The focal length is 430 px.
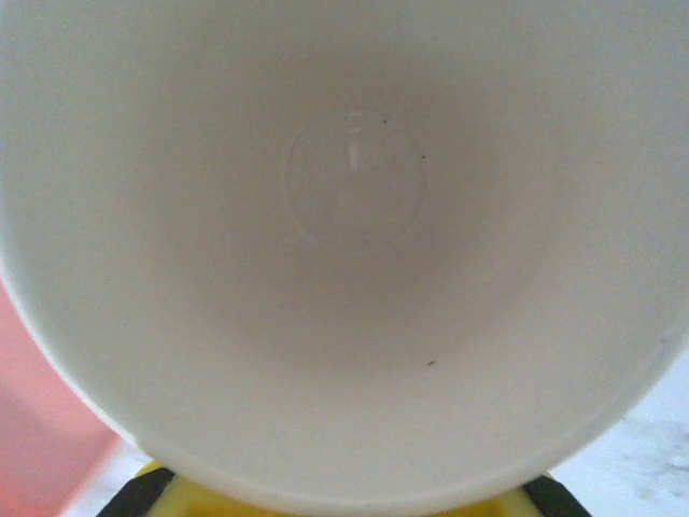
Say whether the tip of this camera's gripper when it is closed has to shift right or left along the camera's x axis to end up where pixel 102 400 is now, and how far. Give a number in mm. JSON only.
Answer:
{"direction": "left", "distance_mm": 32}

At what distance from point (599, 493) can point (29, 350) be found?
315mm

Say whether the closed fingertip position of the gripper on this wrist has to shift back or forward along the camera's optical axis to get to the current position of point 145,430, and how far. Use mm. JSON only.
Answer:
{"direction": "back", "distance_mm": 38}

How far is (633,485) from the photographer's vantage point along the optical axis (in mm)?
208

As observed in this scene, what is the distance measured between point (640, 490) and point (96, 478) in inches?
11.36

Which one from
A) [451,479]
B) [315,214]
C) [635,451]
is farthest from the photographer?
[635,451]

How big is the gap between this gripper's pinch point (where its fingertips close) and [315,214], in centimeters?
7.4

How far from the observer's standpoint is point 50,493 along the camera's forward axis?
238 mm

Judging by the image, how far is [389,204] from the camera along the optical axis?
14.2 cm

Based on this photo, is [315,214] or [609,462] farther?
[609,462]

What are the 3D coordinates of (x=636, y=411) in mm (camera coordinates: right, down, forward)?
(145, 74, 208)

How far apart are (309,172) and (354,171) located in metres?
0.015

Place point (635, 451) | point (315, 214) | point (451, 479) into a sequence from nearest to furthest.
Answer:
point (451, 479), point (315, 214), point (635, 451)

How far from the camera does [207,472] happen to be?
0.178 feet

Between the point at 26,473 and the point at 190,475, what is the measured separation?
263mm

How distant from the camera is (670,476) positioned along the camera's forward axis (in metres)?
0.206

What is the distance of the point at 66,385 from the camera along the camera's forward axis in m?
0.237

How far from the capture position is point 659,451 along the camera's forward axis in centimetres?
20.7

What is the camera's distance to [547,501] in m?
0.056

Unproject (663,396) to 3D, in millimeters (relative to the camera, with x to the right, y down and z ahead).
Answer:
(157, 66, 206)

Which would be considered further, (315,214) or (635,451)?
(635,451)

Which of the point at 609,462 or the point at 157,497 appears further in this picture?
the point at 609,462

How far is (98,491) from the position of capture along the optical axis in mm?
238

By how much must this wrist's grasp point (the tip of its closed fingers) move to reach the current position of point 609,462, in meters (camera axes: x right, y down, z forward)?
(0.132, 0.064, 0.116)

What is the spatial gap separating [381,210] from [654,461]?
19.3 centimetres

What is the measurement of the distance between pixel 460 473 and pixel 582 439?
0.016 meters

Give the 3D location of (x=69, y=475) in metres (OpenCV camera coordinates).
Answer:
(-0.155, 0.121, 0.237)
